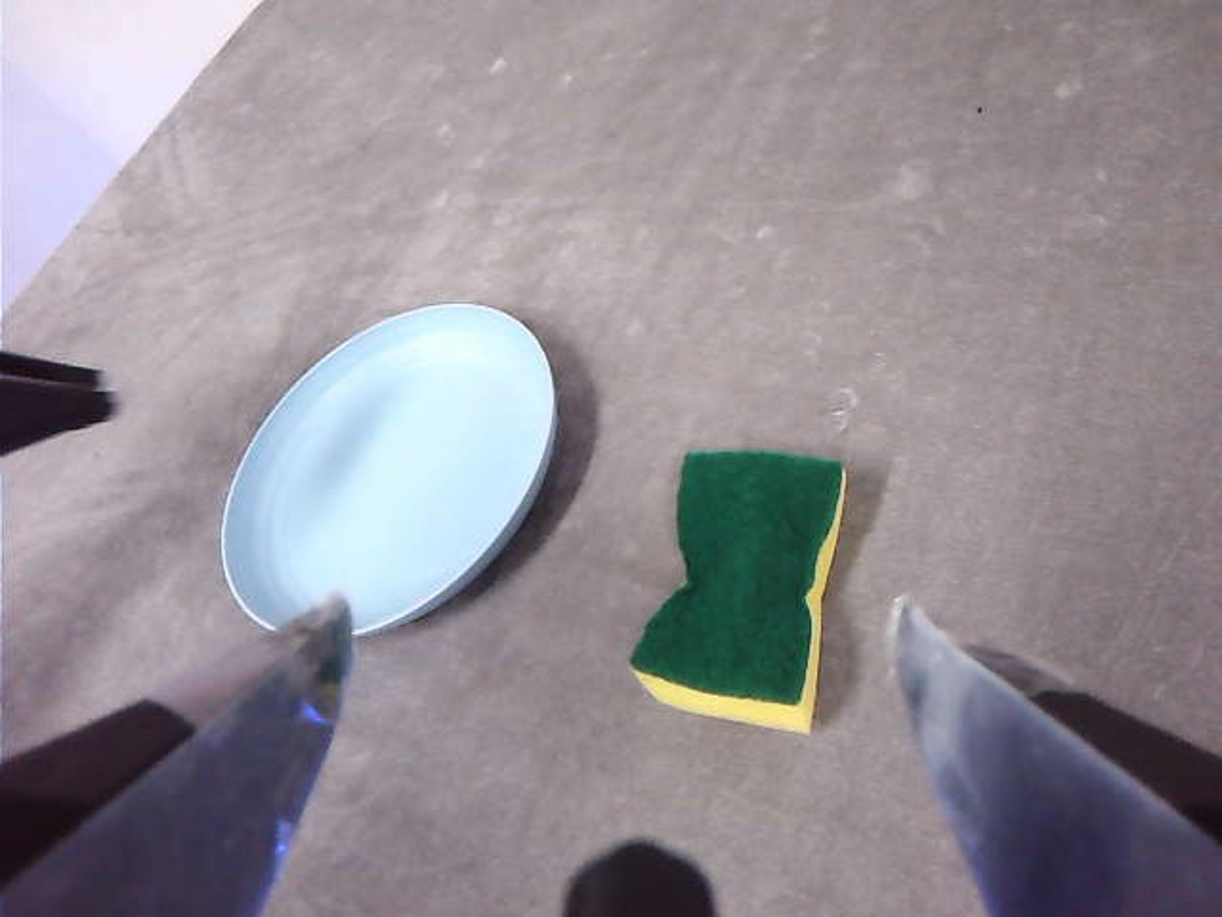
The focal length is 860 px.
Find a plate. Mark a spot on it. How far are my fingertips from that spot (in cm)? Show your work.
Where the fingertips would meet: pixel (625, 622), depth ≈ 13.4 cm
Plate: pixel (396, 467), depth ≈ 47.4 cm
Forward = object depth - fingertip depth = 47.4 - 13.4 = 34.0 cm
Right of the fingertips ≈ -12.7 cm
Down from the fingertips ≈ -2.0 cm
Straight-line distance = √(forward² + right² + down²) = √(34.0² + (-12.7)² + (-2.0)²) = 36.3 cm
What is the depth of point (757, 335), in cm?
42.9
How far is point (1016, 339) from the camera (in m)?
0.371
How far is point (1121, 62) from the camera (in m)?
0.427
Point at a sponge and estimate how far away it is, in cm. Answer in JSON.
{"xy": [728, 650], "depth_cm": 31.0}
